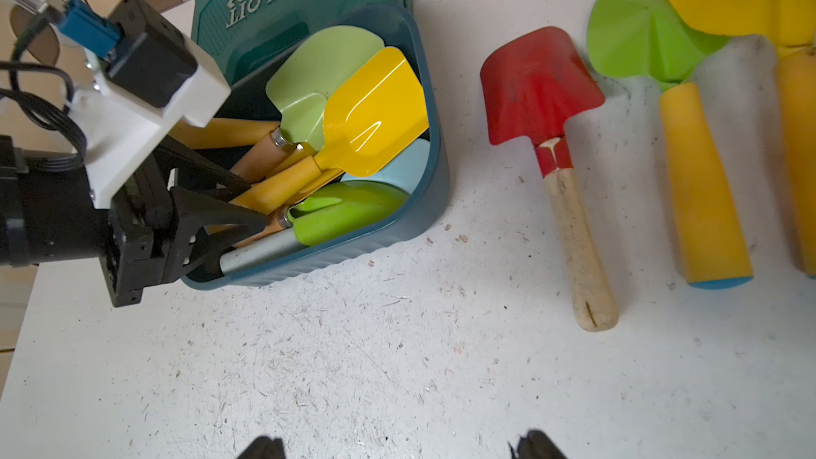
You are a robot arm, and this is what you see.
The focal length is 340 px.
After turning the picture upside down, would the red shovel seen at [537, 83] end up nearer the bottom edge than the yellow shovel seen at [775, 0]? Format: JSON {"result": "no"}
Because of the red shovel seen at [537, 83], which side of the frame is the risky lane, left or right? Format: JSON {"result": "right"}
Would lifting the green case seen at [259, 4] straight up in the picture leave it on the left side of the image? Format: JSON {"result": "yes"}
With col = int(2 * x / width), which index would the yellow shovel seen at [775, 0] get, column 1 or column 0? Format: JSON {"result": "column 1"}
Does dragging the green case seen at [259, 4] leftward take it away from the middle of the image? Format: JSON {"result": "yes"}
